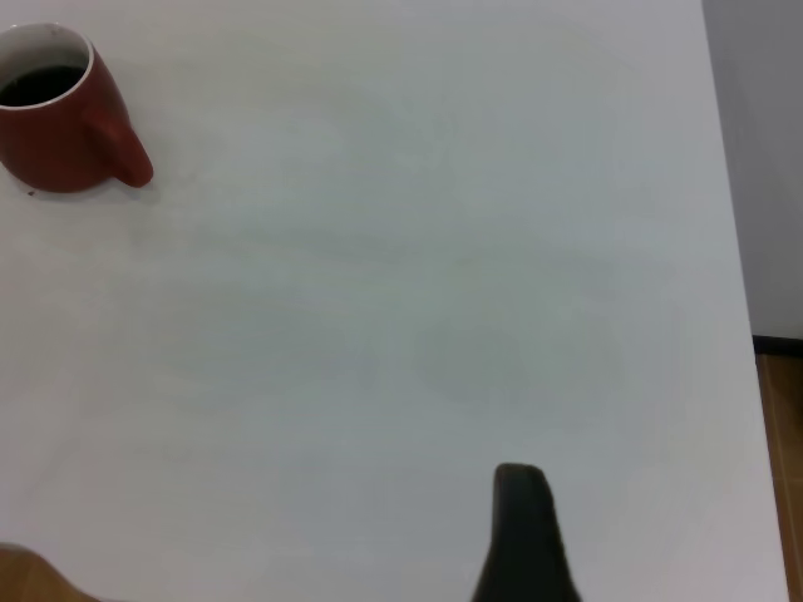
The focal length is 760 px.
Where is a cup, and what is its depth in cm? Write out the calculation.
Location: (57, 127)
Endpoints: (77, 33), (77, 192)
Apparent size = 192 − 33 = 159 px
Real size ≈ 11.1 cm
Distance from the camera = focal length × real size / apparent size = 760 × 11.1 / 159 = 53.1 cm
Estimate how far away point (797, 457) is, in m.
1.481
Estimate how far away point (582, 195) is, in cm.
59.5
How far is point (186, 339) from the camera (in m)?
0.518
